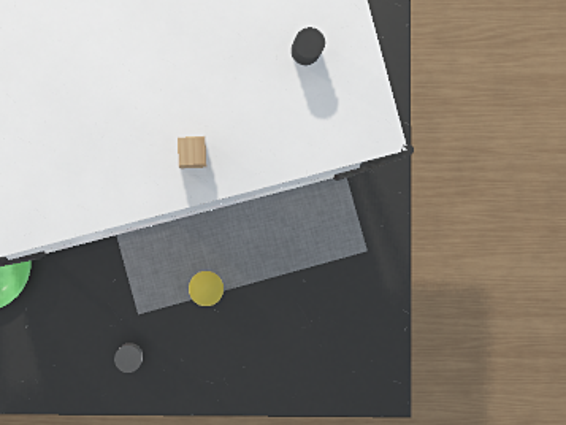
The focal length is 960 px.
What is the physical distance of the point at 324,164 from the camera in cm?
71.0

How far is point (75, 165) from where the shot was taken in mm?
697

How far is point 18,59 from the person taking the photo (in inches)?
27.37

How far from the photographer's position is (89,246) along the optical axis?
110.2 cm

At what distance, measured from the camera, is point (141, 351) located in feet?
3.619

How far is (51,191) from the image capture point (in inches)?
27.40

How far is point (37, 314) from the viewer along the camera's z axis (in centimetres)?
109.7

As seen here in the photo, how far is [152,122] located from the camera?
0.702 metres
